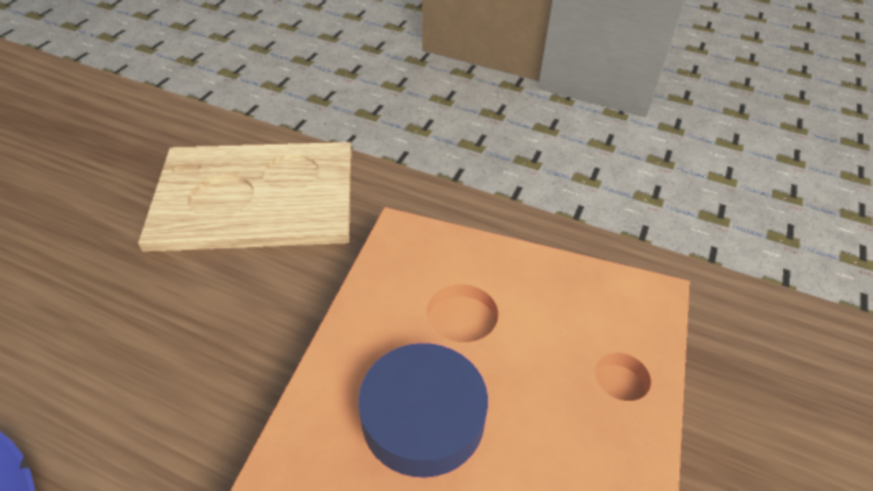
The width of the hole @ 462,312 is 3.6 cm.
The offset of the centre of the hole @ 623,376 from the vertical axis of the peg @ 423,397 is 9.6 cm.
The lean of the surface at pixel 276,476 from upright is 90°.
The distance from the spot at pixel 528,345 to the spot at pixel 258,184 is 21.0 cm.
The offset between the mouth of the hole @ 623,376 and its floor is 1.1 cm.
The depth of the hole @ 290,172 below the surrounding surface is 0.3 cm.
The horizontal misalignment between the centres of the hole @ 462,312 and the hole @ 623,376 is 8.2 cm.
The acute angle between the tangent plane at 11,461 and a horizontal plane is 35°.
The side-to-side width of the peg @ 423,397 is 5.5 cm.
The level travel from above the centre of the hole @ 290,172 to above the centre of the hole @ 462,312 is 16.9 cm.
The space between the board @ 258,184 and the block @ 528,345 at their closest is 2.1 cm.
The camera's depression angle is 47°.
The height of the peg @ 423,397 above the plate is 1.7 cm.
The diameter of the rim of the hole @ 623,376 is 2.6 cm.
